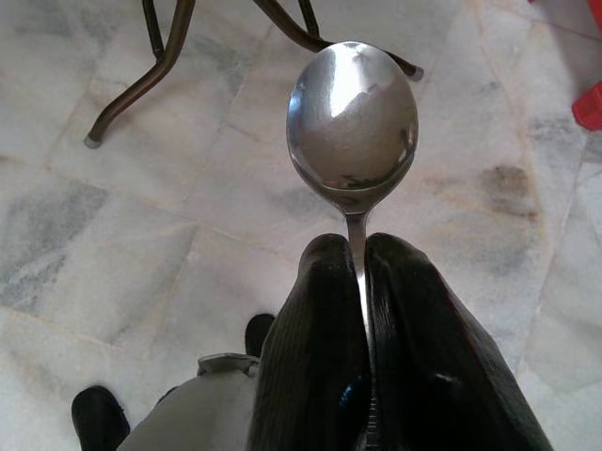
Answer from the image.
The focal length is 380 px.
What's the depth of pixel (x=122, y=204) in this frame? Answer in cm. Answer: Its depth is about 68.3cm.
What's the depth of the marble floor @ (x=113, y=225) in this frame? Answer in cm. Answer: Its depth is about 67.5cm.
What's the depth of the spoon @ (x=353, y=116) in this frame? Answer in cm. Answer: Its depth is about 10.6cm.
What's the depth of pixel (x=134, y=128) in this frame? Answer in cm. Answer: Its depth is about 71.4cm.
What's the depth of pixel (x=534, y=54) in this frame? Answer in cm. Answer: Its depth is about 75.2cm.
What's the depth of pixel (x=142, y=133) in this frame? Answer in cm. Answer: Its depth is about 71.1cm.
